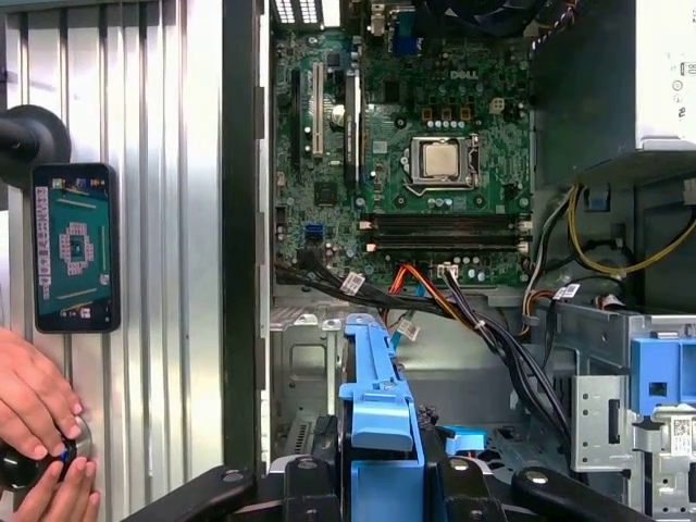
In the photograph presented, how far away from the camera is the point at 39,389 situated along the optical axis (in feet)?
1.282

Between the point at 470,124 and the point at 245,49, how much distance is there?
23.7 centimetres

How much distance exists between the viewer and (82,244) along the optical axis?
1.364ft

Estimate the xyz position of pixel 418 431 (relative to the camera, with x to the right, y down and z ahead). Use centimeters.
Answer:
(2.1, 5.0, 13.1)

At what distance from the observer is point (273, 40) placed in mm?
410

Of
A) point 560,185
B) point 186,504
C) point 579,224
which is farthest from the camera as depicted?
point 579,224

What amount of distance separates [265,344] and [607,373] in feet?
0.757

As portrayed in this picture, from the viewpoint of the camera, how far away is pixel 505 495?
0.106 metres

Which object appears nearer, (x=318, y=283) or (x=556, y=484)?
(x=556, y=484)

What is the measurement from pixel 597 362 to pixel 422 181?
0.691ft

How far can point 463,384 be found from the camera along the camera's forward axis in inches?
16.98

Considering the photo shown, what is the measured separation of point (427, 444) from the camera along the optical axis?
127 millimetres

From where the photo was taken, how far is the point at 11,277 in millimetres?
426

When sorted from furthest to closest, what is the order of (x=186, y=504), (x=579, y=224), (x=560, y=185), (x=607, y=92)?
(x=579, y=224) → (x=560, y=185) → (x=607, y=92) → (x=186, y=504)

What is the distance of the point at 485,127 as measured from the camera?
412mm

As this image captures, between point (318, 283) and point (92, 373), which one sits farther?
point (92, 373)

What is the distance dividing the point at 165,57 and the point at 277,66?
11.7 cm

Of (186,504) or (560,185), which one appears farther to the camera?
(560,185)

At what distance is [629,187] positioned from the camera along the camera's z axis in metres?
0.415

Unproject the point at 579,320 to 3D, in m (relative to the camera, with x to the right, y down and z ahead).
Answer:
(0.175, 0.041, 0.324)

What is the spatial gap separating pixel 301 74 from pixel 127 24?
0.613 ft

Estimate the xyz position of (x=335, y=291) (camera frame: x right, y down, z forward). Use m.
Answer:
(-0.010, 0.021, 0.354)

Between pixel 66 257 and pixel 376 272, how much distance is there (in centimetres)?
30.2
